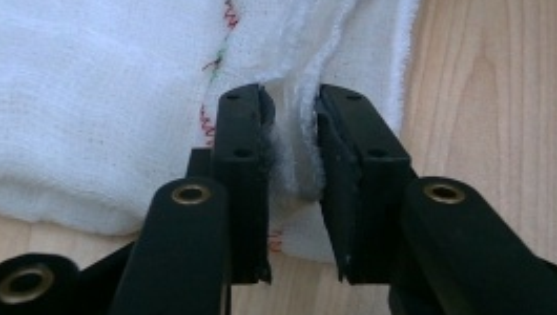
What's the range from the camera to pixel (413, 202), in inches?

2.8 inches, roughly.

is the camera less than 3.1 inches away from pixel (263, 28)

No

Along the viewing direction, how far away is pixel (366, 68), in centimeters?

12.5 centimeters from the camera.

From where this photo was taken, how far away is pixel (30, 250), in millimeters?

130 millimeters or so.

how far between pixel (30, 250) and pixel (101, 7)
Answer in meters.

About 0.073 meters.

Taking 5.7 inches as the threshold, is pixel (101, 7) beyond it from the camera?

No

